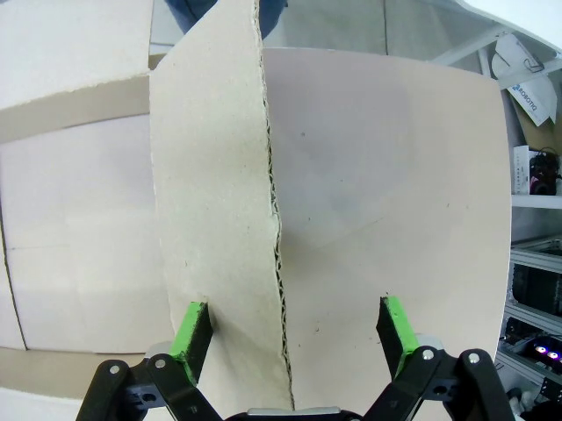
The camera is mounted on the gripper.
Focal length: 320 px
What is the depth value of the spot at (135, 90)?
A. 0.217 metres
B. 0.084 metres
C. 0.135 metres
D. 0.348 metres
A
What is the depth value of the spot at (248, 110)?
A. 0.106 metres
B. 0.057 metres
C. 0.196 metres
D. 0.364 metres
A
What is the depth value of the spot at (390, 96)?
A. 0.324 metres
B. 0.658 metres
A
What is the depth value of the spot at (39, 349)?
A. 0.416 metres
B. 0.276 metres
B
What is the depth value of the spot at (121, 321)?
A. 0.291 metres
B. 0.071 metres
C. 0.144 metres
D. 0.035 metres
A
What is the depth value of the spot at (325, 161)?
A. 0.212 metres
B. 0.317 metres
B
